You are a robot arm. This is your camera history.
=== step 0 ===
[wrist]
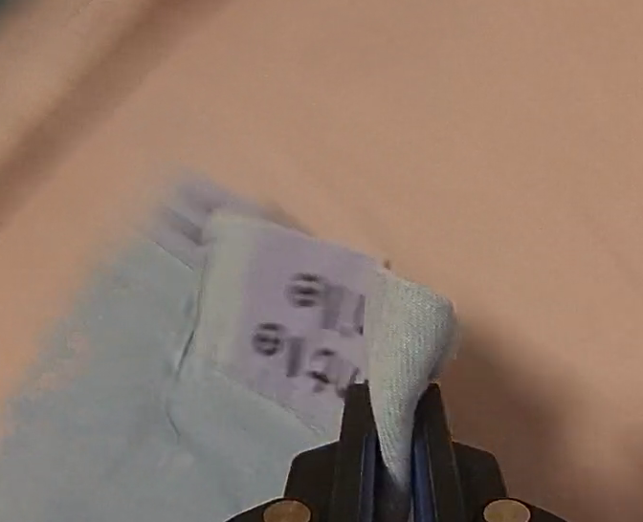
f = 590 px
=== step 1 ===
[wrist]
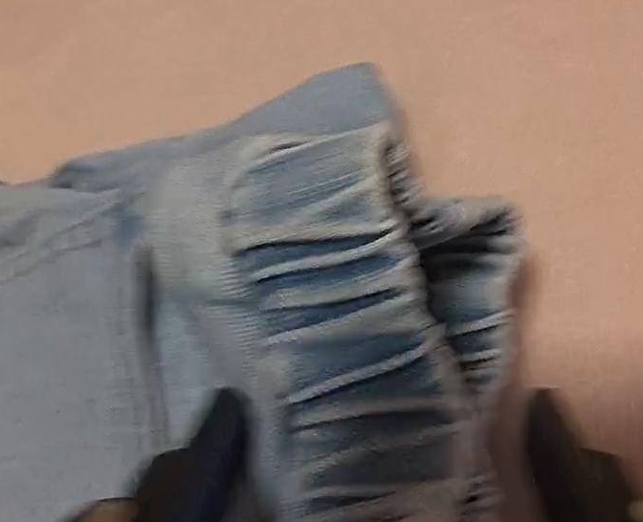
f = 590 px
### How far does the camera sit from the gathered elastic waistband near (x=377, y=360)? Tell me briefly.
It's 10.7 centimeters away.

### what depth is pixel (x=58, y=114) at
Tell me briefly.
Close to 26.7 centimeters.

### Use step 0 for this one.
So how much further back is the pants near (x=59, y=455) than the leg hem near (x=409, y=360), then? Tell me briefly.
The gap is 21.6 centimeters.

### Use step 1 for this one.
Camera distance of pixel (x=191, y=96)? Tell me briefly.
It's roughly 22.7 centimeters from the lens.

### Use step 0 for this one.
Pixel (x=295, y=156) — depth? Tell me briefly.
Estimated at 36.3 centimeters.

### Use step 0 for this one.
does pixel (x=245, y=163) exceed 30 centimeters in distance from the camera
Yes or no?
Yes

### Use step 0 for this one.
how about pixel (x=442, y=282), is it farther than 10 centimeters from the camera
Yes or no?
Yes

